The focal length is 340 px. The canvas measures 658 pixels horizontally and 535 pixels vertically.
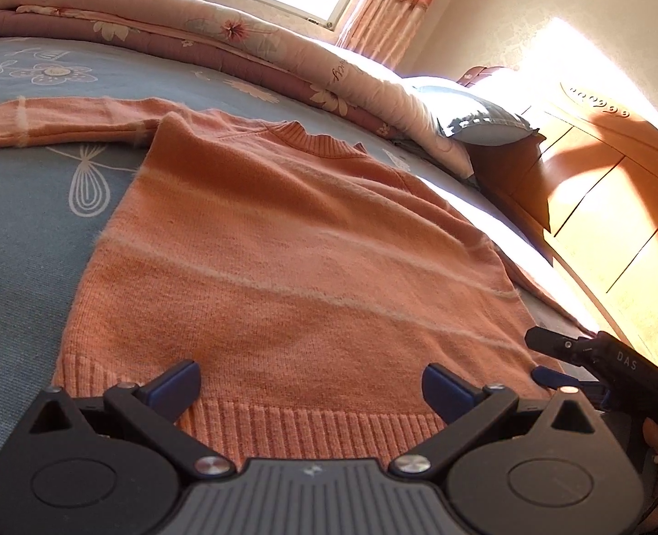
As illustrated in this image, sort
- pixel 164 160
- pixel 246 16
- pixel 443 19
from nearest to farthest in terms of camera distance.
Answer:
pixel 164 160 < pixel 246 16 < pixel 443 19

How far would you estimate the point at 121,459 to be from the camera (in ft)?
0.17

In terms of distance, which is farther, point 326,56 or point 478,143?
point 478,143

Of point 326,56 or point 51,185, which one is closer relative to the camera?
point 51,185

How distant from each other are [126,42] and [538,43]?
5.852 feet

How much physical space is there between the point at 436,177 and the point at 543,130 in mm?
586

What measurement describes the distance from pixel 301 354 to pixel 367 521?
0.14m

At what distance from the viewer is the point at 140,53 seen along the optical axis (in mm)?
688

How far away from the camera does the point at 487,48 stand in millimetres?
1554

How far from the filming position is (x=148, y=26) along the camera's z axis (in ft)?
2.31

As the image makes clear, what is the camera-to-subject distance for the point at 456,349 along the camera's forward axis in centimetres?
25.1

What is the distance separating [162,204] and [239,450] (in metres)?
0.18

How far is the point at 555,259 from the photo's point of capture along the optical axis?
2.796 feet

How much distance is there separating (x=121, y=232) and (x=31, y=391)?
0.358ft

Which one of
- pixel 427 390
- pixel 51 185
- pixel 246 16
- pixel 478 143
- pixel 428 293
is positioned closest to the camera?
pixel 427 390

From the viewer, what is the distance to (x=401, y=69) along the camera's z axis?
7.446 ft

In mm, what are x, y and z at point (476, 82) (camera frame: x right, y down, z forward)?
(791, -991, 1499)

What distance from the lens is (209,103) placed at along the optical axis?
0.50 metres

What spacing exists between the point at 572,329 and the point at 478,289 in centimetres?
30.1

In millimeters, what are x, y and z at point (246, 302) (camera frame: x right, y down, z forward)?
(-47, 20, 189)

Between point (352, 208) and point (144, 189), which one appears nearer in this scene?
point (144, 189)

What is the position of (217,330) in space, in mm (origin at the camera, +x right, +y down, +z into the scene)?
(-57, 32, 165)

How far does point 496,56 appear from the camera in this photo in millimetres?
1477
